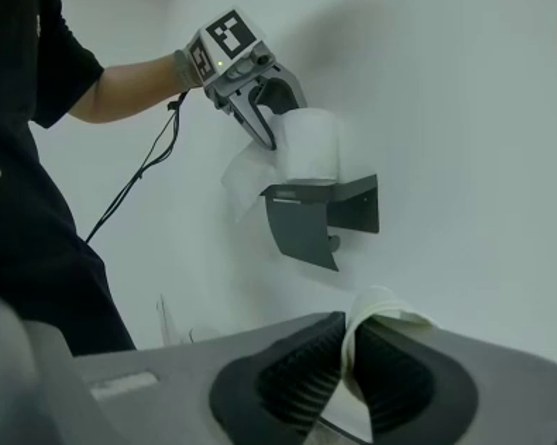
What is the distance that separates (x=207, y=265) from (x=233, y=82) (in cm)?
76.1

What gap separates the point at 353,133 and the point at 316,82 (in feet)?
0.401

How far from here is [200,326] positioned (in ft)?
2.979

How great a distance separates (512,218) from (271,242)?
1.613 feet

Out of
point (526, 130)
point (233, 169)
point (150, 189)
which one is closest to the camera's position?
point (526, 130)

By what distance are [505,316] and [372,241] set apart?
241 mm

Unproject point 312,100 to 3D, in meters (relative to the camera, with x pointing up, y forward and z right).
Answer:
(0.220, 0.350, 0.052)

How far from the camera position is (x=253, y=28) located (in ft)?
0.774

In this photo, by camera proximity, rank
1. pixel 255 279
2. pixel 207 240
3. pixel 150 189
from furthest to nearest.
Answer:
pixel 150 189, pixel 207 240, pixel 255 279

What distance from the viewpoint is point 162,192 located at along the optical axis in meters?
1.072

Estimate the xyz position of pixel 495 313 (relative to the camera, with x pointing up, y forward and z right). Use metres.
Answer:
(-0.142, 0.191, 0.298)

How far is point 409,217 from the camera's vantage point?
27.0 centimetres

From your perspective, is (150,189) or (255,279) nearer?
(255,279)

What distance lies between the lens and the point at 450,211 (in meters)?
0.221

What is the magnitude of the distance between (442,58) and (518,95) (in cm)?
10.7

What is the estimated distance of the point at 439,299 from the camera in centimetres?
25.8

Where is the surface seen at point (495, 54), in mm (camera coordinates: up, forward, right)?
(200, 118, 234)

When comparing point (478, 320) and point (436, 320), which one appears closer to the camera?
point (478, 320)

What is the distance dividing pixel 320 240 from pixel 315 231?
1.4cm

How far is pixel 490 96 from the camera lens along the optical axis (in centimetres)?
14.3

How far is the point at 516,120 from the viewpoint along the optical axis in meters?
0.126

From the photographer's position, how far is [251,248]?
626 mm

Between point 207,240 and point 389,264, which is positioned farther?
point 207,240
